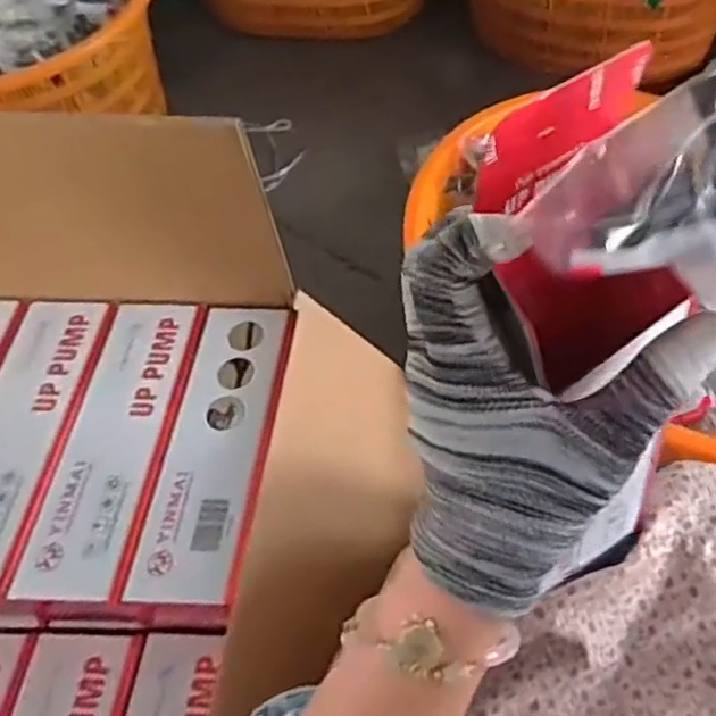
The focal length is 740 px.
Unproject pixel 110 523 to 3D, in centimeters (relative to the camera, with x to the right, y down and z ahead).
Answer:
(-18.0, 11.6, 61.8)

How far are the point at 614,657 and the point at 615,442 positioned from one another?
0.860 feet

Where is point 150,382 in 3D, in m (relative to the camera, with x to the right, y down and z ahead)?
(-0.172, 0.014, 0.677)

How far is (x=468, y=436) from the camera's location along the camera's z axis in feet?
0.866

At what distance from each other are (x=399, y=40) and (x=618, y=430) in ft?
4.852

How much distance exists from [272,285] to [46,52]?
67.3 cm

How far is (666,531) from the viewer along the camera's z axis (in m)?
0.461

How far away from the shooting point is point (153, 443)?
2.117 ft

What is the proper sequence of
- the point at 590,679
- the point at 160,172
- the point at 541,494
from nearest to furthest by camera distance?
1. the point at 541,494
2. the point at 590,679
3. the point at 160,172

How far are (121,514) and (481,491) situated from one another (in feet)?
1.375

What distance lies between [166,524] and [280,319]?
0.190 metres

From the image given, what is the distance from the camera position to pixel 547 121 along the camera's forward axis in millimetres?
248

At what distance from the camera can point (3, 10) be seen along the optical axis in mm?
1172

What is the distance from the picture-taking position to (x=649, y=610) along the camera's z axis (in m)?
0.468

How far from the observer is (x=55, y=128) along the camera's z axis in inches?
21.32

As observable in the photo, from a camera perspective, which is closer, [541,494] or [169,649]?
[541,494]

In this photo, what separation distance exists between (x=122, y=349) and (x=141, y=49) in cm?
69.9

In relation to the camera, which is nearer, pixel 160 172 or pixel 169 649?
pixel 160 172

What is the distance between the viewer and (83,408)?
674 millimetres

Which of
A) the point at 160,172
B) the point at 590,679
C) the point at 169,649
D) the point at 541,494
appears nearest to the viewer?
the point at 541,494

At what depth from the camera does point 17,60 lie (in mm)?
1084

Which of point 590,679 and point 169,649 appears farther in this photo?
point 169,649

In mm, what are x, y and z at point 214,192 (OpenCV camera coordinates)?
(-109, -132, 580)
